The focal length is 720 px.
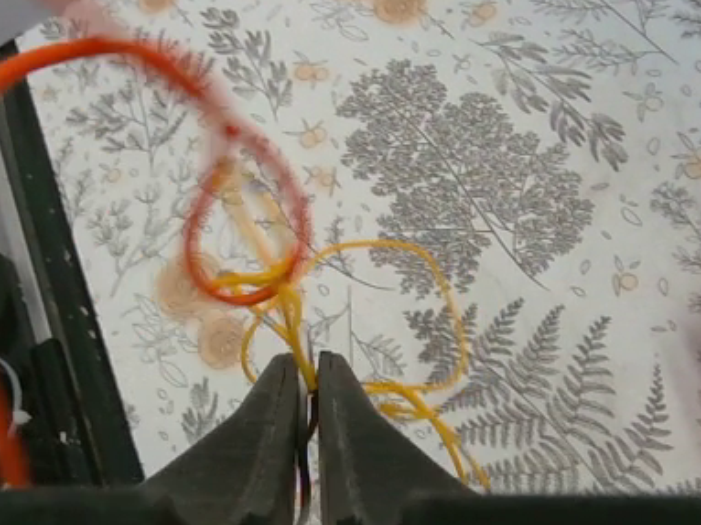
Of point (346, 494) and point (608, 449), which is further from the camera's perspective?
point (608, 449)

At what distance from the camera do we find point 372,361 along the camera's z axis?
1.105 feet

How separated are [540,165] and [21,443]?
300mm

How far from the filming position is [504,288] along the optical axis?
335 millimetres

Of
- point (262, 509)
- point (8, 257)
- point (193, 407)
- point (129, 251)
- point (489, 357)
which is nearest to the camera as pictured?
point (262, 509)

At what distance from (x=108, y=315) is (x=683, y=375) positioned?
283 millimetres

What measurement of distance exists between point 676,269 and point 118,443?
27.7 cm

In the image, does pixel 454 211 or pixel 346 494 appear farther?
pixel 454 211

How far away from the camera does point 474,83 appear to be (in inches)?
15.22

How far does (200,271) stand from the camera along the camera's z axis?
0.382 m

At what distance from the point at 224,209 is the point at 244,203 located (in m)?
0.012

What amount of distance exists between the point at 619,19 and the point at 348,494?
366mm

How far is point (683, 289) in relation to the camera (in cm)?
31.5

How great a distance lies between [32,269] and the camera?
420mm

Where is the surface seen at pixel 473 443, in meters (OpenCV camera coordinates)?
(0.052, 0.078, 0.310)

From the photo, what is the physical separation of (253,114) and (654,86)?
0.213m

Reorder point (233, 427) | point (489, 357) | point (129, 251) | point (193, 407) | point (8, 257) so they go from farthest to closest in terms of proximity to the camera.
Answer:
point (8, 257), point (129, 251), point (193, 407), point (489, 357), point (233, 427)

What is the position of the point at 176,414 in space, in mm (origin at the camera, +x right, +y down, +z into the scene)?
(-86, 75, 351)

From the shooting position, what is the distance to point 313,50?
16.78 inches

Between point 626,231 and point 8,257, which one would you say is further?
point 8,257

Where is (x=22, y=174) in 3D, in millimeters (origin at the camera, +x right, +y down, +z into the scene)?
(-212, -57, 456)

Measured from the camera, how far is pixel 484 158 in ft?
1.202

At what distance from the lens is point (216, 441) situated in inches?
3.73
